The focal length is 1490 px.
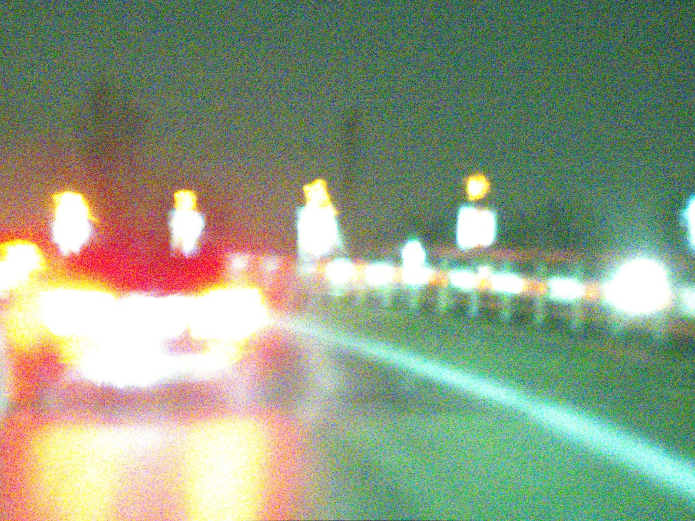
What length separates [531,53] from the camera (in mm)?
24645

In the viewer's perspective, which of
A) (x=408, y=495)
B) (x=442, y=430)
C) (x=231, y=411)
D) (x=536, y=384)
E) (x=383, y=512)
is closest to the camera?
(x=383, y=512)

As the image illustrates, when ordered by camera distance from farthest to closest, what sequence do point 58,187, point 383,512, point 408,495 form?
point 58,187 > point 408,495 > point 383,512

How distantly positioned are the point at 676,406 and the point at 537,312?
1263cm

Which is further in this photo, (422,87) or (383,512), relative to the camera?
(422,87)

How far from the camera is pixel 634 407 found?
12.3 m

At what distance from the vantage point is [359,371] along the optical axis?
107ft

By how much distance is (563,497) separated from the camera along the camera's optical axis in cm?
826

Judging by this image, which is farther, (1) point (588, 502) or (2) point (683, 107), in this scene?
(2) point (683, 107)

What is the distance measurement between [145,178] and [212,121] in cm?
768

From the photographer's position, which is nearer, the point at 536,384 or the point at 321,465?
the point at 321,465

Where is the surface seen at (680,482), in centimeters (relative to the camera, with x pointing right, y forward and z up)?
(196, 875, -130)

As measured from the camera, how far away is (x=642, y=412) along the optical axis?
466 inches

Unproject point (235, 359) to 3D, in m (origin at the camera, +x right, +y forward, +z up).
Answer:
(-0.89, 11.80, -0.78)

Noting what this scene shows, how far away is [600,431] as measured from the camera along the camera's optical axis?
35.5 feet

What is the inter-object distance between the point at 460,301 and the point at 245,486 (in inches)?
662

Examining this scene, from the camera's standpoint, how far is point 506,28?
24782mm

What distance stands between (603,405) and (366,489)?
4.58 meters

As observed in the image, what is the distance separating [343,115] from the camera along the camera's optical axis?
32.4m

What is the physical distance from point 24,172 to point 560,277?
92.8ft

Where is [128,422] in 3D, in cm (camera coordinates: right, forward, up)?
(-169, 1150, -124)

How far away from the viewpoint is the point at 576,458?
9540mm

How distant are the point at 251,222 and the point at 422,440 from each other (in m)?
29.6
